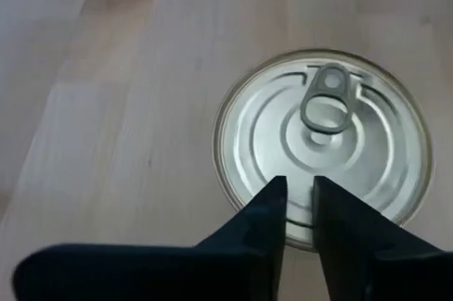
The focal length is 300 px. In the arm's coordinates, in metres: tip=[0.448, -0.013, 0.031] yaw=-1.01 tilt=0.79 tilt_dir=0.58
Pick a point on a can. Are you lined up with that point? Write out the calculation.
Can: at (320, 116)
Going straight down, the gripper lands at: (298, 191)
Gap right in the image ~ 0.009 m
Gap up in the image ~ 0.027 m
Image right, in the arm's axes = (cos(yaw), sin(yaw)) = (cos(-1.01), sin(-1.01)) = (0.532, -0.847)
Image up, in the arm's axes = (-sin(yaw), cos(yaw)) = (0.847, 0.532)
Move = gap right * image right + gap up * image up = 0.009 * (0.532, -0.847) + 0.027 * (0.847, 0.532) = (0.028, 0.007) m
New position = tip + move = (0.448, -0.013) + (0.028, 0.007) = (0.476, -0.006) m
Distance to move = sqrt(0.028**2 + 0.007**2) = 0.029 m
Lined up (within 0.02 m)? 0.029 >= 0.02, so no
